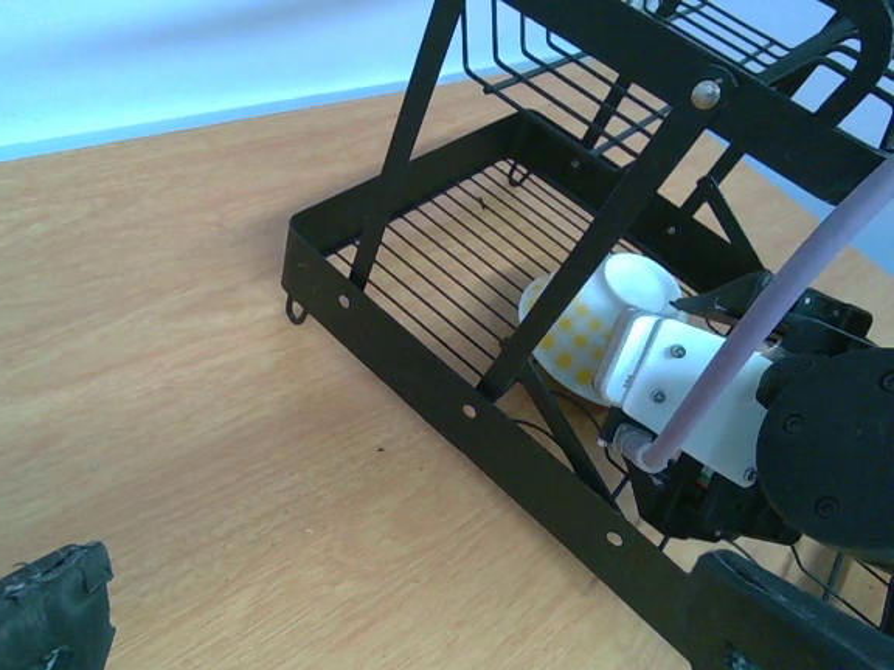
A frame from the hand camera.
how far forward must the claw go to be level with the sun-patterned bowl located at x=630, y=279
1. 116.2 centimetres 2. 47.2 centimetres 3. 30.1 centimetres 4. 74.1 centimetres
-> 3
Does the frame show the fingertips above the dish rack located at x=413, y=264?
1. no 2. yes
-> 1
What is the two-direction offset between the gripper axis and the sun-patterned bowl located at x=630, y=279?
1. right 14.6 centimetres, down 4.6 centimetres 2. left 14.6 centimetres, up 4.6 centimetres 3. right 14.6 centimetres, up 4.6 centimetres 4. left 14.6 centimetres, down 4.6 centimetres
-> 1
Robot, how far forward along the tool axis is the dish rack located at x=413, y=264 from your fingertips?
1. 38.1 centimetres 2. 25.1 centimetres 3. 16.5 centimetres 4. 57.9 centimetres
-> 1
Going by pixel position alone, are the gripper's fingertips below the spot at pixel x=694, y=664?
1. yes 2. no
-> 2
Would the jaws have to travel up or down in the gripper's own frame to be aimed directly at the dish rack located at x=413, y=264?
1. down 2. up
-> 1
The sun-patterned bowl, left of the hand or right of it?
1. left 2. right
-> 2
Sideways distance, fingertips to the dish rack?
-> Right 0.9 centimetres.
